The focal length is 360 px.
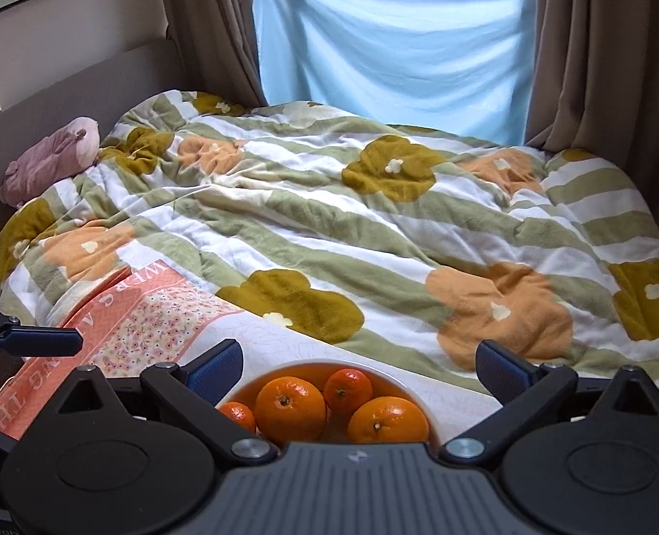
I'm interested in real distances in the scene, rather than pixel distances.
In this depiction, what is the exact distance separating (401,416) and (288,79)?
158.2 cm

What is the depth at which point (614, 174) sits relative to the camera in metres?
0.717

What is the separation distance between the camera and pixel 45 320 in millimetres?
672

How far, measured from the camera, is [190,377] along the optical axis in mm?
95

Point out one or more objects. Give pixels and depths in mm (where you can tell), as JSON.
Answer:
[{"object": "pink plush toy", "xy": [53, 159], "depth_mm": 873}, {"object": "bowl", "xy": [407, 386]}]

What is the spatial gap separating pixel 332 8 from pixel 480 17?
587 millimetres

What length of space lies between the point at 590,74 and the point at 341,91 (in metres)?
0.991

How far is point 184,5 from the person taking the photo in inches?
47.51

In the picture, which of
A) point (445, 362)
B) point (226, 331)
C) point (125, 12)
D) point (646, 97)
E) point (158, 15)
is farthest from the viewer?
point (158, 15)

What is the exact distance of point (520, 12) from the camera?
888 millimetres

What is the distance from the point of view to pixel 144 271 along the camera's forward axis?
48.7 centimetres

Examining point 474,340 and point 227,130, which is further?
point 227,130

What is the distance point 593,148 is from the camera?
822 mm

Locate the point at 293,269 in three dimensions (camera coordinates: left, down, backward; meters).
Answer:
(0.071, 0.005, -0.726)

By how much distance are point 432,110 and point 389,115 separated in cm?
17.7

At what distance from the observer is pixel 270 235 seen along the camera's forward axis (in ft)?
2.669

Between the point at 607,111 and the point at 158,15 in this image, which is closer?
the point at 607,111

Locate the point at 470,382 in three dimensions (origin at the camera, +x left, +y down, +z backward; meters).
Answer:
(-0.210, 0.176, -0.504)
